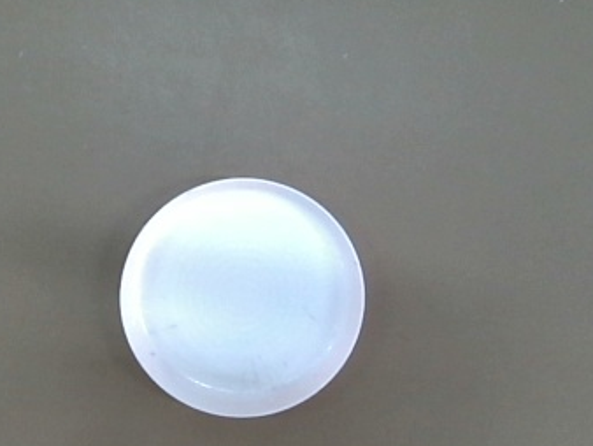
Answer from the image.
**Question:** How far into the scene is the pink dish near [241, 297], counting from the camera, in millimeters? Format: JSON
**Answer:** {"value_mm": 526}

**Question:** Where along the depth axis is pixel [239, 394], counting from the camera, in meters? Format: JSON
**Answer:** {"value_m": 0.529}

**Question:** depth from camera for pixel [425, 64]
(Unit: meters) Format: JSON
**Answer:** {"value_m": 0.526}

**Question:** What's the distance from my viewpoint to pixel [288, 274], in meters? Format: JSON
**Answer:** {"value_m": 0.528}

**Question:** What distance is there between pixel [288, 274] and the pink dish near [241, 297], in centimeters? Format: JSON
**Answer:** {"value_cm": 4.1}

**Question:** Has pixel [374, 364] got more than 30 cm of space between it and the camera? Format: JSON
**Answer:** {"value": true}

